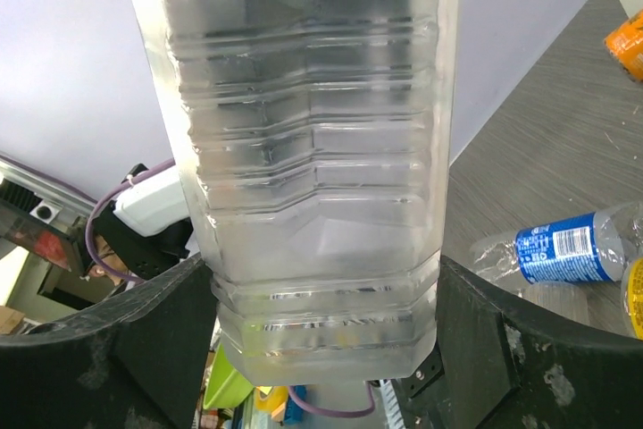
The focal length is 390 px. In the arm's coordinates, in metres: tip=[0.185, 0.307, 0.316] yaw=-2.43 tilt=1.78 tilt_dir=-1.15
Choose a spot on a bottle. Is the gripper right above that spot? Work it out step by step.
Bottle: at (304, 84)
Going straight down, the gripper lands: below the image
Gap right in the image ≈ 0.053 m
Gap up in the image ≈ -0.017 m, after correcting for the viewing angle (in raw pixels, the point is above the landing spot)
Image right, in the arm's axes = (cos(yaw), sin(yaw)) = (cos(-2.43), sin(-2.43)) = (-0.757, -0.653)
Image up, in the arm's axes = (-sin(yaw), cos(yaw)) = (0.653, -0.757)
Move = gap right * image right + gap up * image up = 0.053 * (-0.757, -0.653) + (-0.017) * (0.653, -0.757) = (-0.051, -0.022) m
New position = tip + move = (0.185, 0.307) + (-0.051, -0.022) = (0.134, 0.285) m
Distance to move = sqrt((-0.051)^2 + (-0.022)^2) = 0.056 m
Lined up (within 0.02 m)? 0.056 >= 0.02, so no
